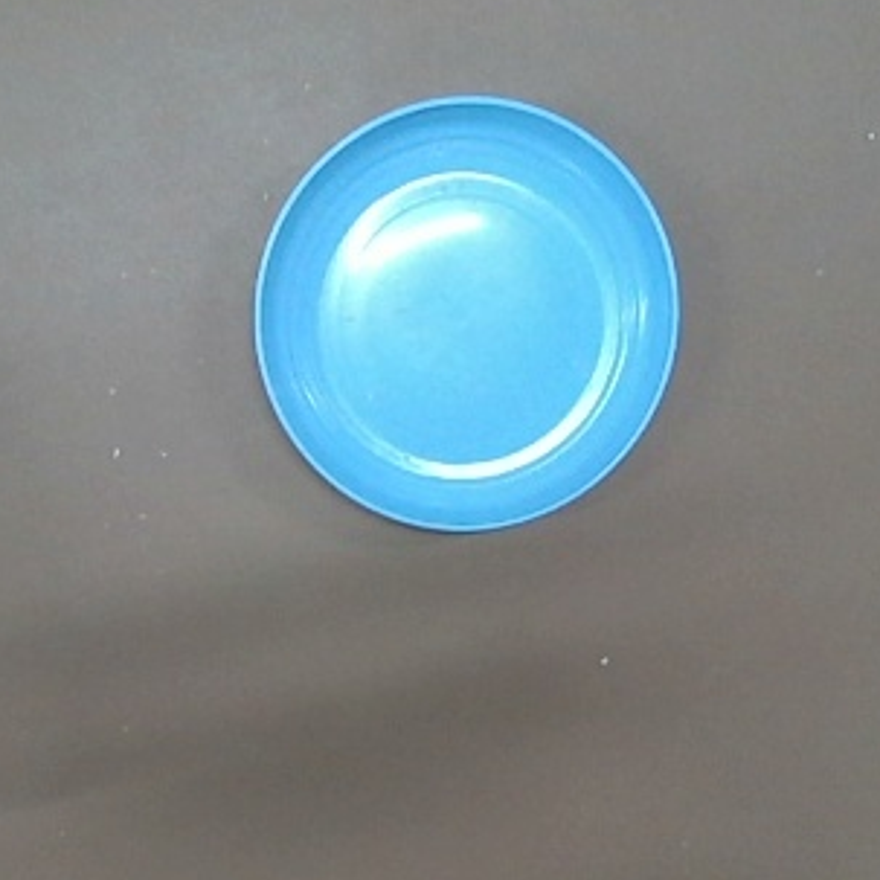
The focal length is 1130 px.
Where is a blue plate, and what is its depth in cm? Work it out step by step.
Pixel: (469, 283)
Edge pixels: (467, 100), (467, 530)
Size in the image = 530 - 100 = 430 px
Actual size ~ 19.7 cm
Depth = focal length * actual size / size in the image = 1130 * 19.7 / 430 = 51.8 cm
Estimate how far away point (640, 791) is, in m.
0.60
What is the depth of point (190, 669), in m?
0.58
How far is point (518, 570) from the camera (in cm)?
57.2
